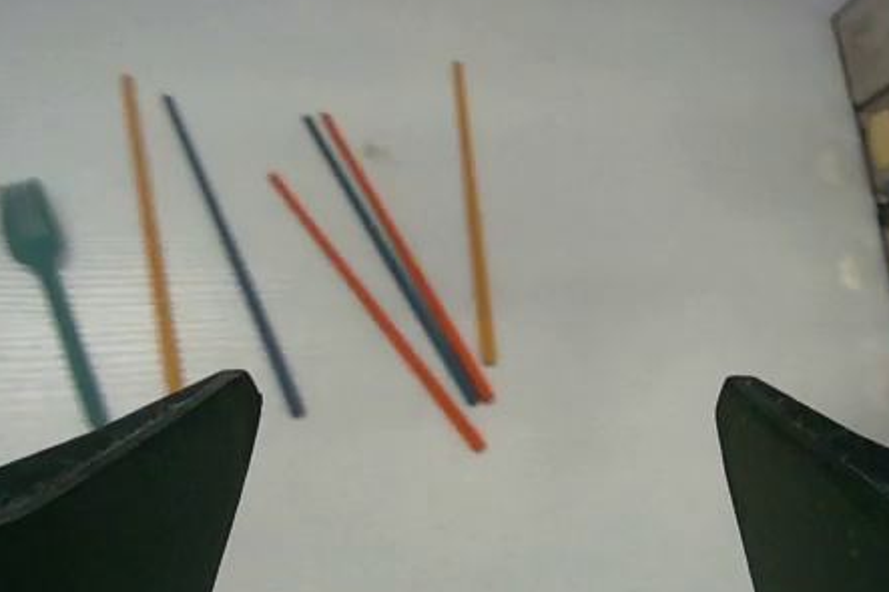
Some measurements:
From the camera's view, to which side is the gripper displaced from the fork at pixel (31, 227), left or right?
right

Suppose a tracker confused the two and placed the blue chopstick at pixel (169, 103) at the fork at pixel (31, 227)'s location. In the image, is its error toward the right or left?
left

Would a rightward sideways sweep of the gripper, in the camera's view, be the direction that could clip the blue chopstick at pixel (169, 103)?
no

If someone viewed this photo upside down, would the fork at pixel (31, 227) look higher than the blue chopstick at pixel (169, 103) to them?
yes

